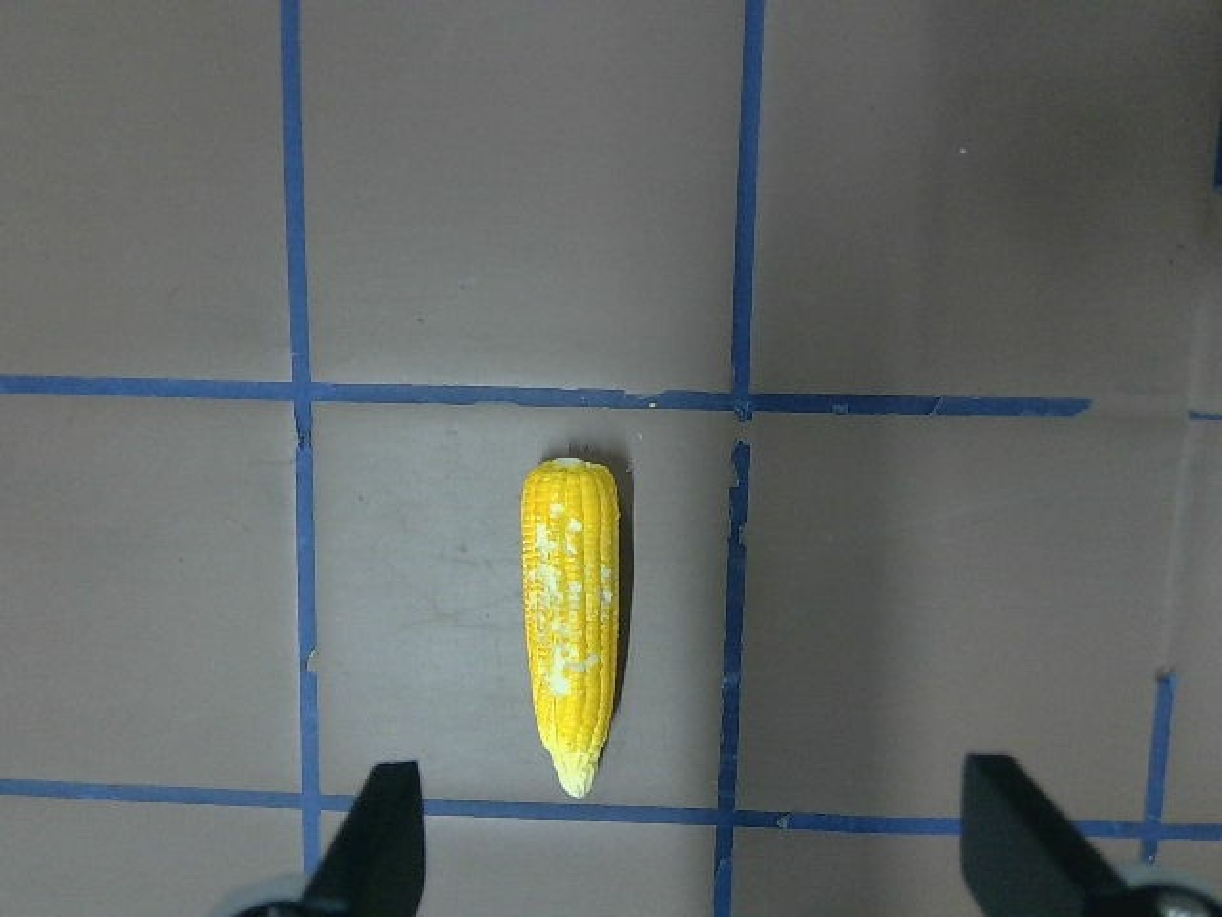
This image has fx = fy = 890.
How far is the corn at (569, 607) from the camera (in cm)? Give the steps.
Real size ≈ 20.3 cm
Endpoints: (569, 459), (569, 793)
Apparent size = 793 − 459 = 334 px
Depth = focal length × real size / apparent size = 890 × 20.3 / 334 = 54.1 cm
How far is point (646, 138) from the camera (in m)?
0.513
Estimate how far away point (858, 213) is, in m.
0.514
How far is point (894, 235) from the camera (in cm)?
51.6
